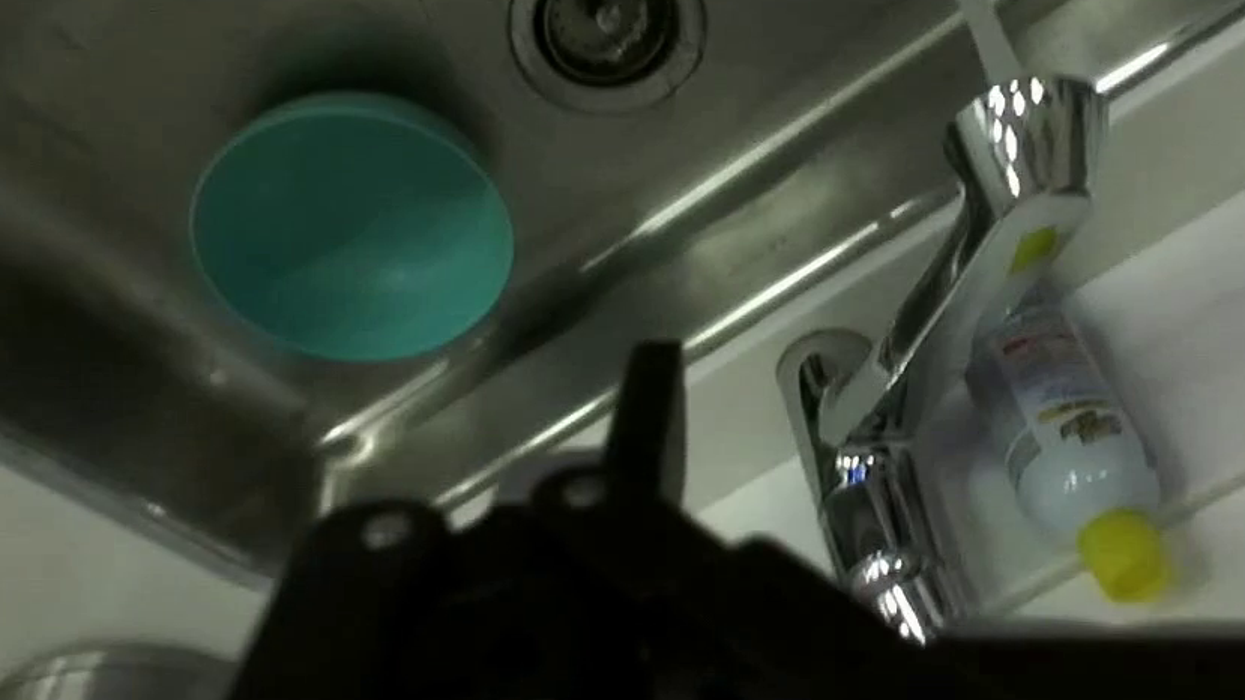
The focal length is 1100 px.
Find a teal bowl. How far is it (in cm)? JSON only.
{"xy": [352, 236], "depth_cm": 68.8}
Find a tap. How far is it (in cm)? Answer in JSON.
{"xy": [859, 386], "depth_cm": 51.1}
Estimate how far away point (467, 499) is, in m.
0.668
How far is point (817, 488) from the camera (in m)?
0.562
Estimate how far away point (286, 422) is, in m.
0.740
